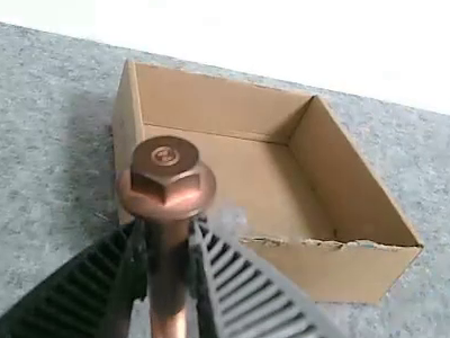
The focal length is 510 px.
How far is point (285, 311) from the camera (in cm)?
9.3
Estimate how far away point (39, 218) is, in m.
0.28
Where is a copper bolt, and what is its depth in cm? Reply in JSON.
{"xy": [165, 188], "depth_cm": 11.1}
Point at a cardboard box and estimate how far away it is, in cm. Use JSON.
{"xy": [325, 222], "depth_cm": 34.0}
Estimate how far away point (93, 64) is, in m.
0.43
